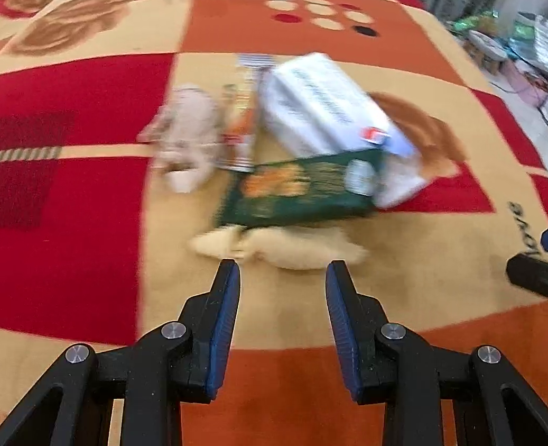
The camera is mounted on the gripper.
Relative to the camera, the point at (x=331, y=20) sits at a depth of 14 inches.
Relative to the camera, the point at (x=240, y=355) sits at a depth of 6 inches.
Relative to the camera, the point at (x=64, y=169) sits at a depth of 8 inches.
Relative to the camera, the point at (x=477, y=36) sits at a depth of 57 inches.
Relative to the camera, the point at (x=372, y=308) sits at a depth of 4 inches.
